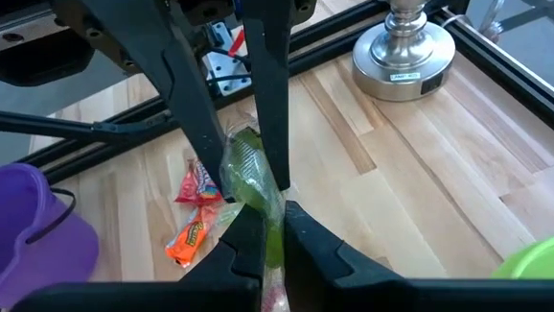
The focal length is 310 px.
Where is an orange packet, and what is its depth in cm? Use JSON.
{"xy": [181, 249], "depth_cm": 38.2}
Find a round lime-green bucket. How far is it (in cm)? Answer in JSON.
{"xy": [533, 263], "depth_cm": 19.8}
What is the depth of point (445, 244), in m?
0.315
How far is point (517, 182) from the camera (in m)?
0.324
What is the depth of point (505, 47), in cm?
138.2
